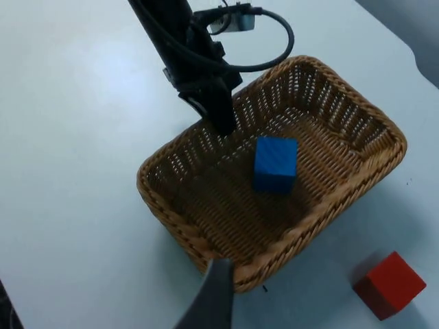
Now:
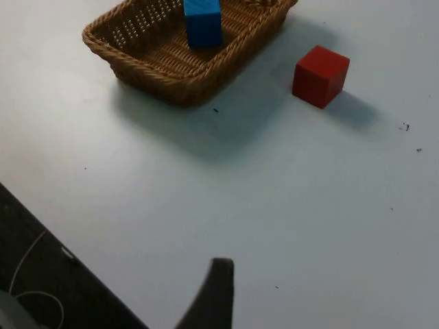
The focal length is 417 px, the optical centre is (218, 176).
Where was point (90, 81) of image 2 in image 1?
[136, 205]
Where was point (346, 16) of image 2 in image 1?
[435, 180]
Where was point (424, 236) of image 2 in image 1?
out of view
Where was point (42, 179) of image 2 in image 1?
out of view
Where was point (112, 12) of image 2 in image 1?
[174, 145]
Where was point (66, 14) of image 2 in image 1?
[127, 92]
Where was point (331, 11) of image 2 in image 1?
[420, 167]
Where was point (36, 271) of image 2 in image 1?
hidden
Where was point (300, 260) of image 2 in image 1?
out of view
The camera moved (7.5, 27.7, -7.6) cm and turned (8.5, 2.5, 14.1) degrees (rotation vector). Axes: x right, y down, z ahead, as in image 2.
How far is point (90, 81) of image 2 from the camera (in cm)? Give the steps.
Match in image 1: (136, 205)
Lens distortion: small
With the camera's turn undone = (136, 205) rotated by (-8.5, -2.5, -14.1) degrees = (132, 291)
Shift in y = 291 − 81 = 210 px
Pixels from centre = 291 − 176 = 115 px
Depth = (focal length × move down − pixels from centre × move ahead) ÷ shift = (417 × 27.7 − 115 × (-7.6)) ÷ 210 = (11550.9 − (-874)) ÷ 210 = 12424.9 ÷ 210 = 59.2 cm
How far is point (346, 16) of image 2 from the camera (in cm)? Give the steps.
Match in image 1: (435, 180)
Lens distortion: small
With the camera's turn undone = (435, 180) rotated by (-8.5, -2.5, -14.1) degrees = (415, 191)
Shift in y = 191 − 16 = 175 px
Pixels from centre = 191 − 176 = 15 px
Depth = (focal length × move down − pixels from centre × move ahead) ÷ shift = (417 × 27.7 − 15 × (-7.6)) ÷ 175 = (11550.9 − (-114)) ÷ 175 = 11664.9 ÷ 175 = 66.7 cm
